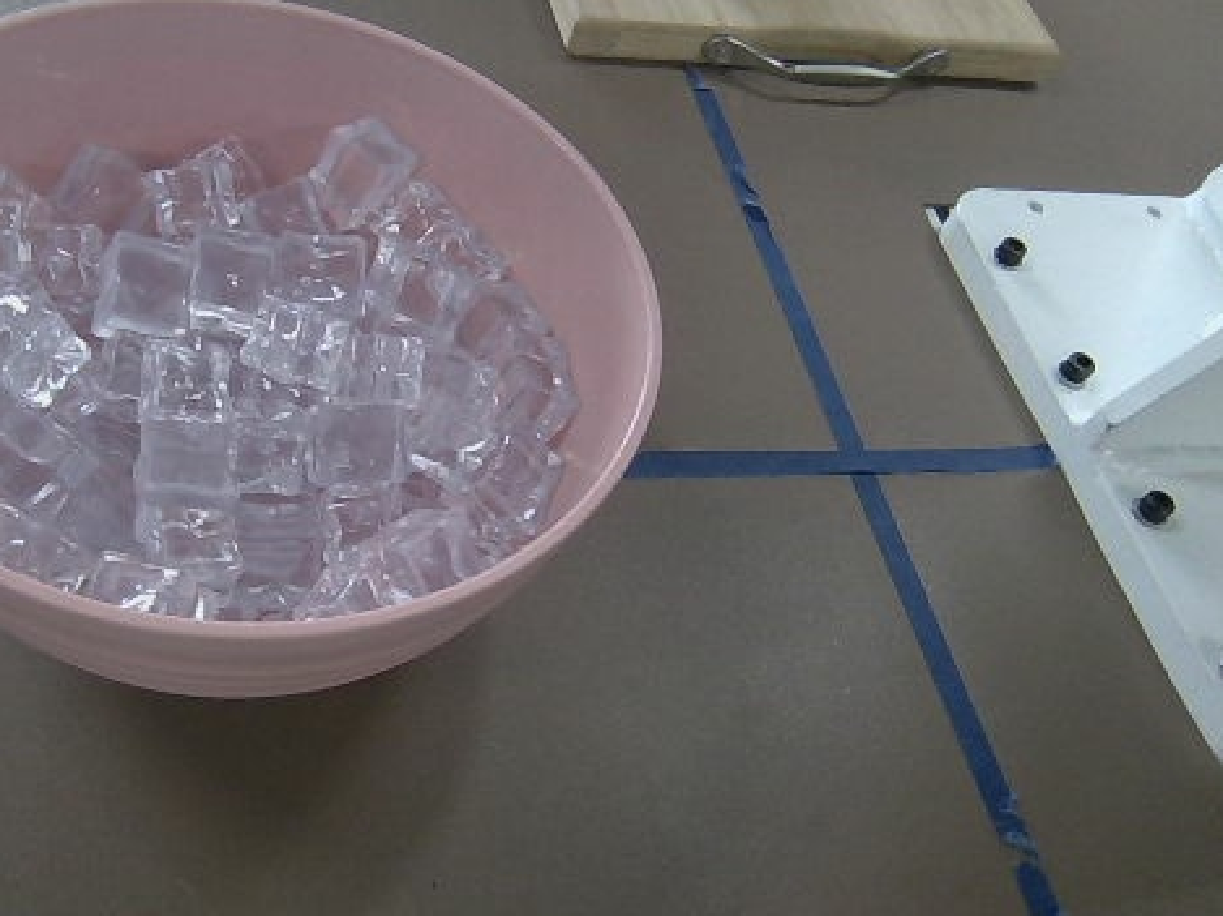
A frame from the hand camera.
The estimated depth of the ice located at (363, 168) from the camera is 344 millimetres.
From the image, the width of the ice located at (363, 168) is estimated at 28 millimetres.
